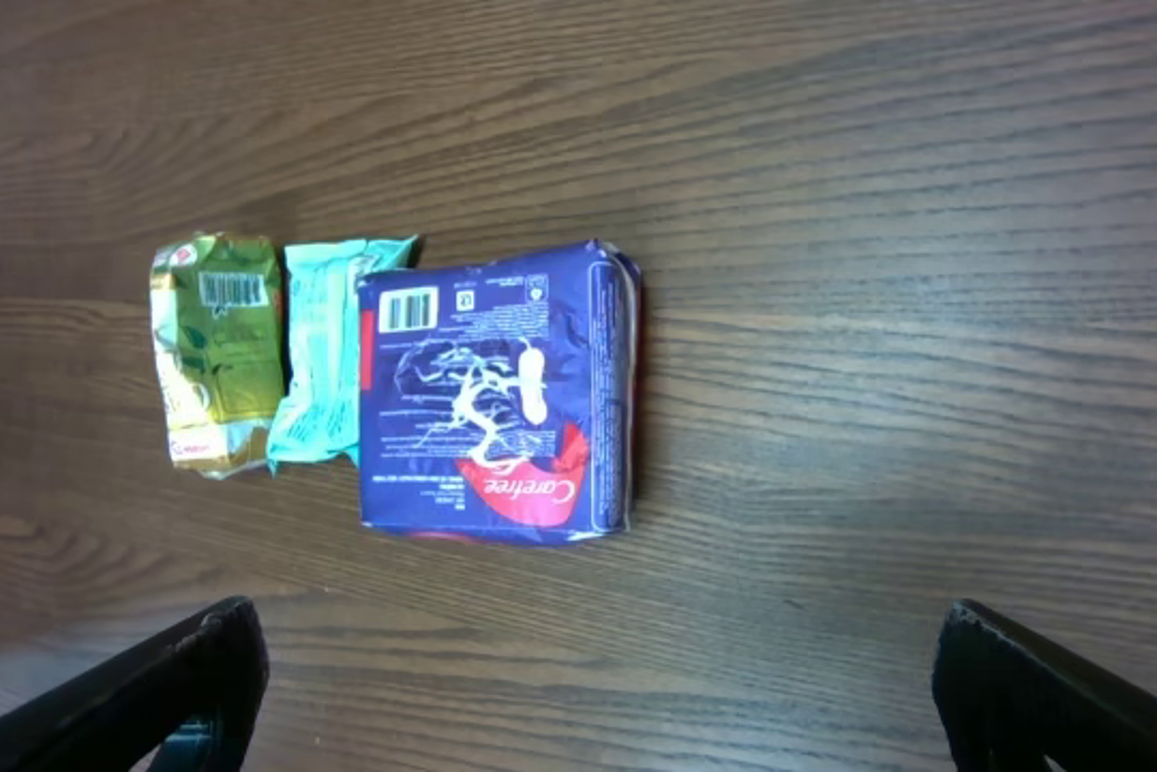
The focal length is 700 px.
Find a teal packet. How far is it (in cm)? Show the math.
Location: (313, 432)
Edges: (330, 456), (350, 241)
Span in pixels = √((350 - 330)² + (456 - 241)²) = 216 px
Real span ≈ 11.8 cm
Depth = focal length × real span / span in pixels = 700 × 11.8 / 216 = 38.2 cm
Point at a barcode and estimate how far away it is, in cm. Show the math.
Location: (232, 290)
Edges: (200, 290), (264, 290)
Span in pixels = 264 - 200 = 64 px
Real span ≈ 3.2 cm
Depth = focal length × real span / span in pixels = 700 × 3.2 / 64 = 35.0 cm
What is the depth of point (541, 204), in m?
0.355
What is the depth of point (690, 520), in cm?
31.4
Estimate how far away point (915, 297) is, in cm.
28.5
